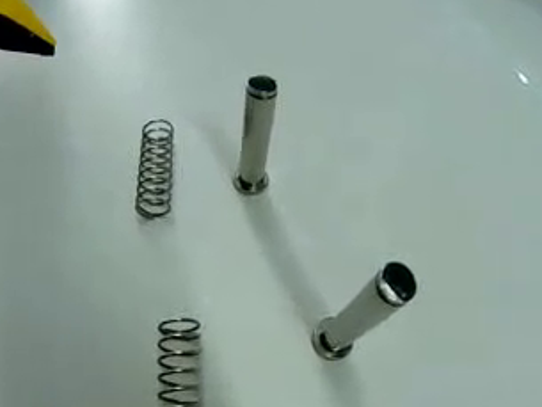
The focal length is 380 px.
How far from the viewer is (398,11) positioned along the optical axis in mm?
341

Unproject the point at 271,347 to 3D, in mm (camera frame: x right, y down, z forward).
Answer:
(1, 53, 133)

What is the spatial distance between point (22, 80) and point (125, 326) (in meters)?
0.192

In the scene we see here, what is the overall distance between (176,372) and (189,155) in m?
0.103

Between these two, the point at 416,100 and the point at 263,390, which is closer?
the point at 263,390

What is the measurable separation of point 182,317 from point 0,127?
0.534 feet

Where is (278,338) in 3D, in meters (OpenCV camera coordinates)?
(0.004, 0.050, 0.135)

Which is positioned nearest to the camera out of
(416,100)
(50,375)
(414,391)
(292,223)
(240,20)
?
(50,375)

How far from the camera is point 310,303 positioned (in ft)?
0.478

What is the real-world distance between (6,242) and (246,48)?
0.194m

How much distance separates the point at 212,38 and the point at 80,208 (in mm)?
161

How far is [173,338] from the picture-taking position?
128 millimetres

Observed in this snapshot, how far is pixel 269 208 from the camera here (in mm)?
168

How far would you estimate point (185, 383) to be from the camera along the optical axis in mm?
119

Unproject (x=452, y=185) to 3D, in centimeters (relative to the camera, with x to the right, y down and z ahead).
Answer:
(10.6, -1.4, 20.0)

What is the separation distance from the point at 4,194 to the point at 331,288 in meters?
0.162

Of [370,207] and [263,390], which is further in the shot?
[370,207]

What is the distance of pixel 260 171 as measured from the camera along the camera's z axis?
16.5cm

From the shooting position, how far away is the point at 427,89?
25.4 centimetres

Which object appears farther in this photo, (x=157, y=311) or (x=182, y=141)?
(x=182, y=141)

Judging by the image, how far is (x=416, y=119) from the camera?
0.750ft

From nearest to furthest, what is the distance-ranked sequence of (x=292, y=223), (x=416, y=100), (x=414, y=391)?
(x=414, y=391) → (x=292, y=223) → (x=416, y=100)

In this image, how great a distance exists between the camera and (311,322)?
0.463ft
